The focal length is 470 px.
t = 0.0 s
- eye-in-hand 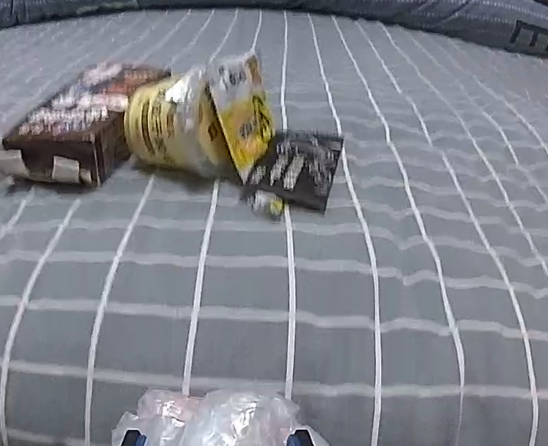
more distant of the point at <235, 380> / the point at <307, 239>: the point at <307, 239>
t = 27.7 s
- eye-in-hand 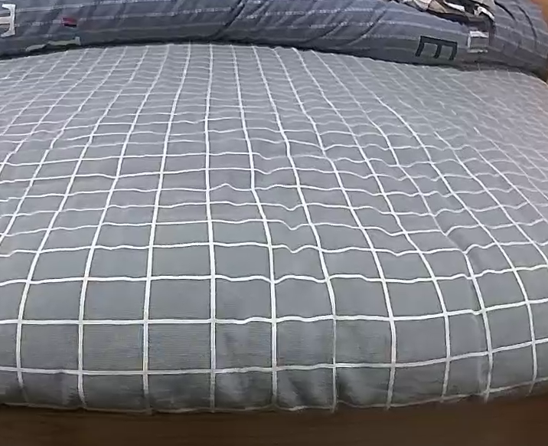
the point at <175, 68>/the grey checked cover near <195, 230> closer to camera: the grey checked cover near <195, 230>
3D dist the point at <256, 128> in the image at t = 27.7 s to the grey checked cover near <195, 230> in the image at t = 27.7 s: 10.3 inches
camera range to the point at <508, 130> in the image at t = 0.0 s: 19.5 inches
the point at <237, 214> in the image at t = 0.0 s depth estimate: 12.3 inches
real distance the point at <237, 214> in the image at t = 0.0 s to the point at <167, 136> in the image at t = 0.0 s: 3.0 inches
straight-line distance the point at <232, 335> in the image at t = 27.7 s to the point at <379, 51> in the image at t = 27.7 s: 39.4 inches
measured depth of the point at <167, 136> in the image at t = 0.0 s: 12.8 inches
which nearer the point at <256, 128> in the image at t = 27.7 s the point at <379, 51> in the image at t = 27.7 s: the point at <256, 128> in the image at t = 27.7 s
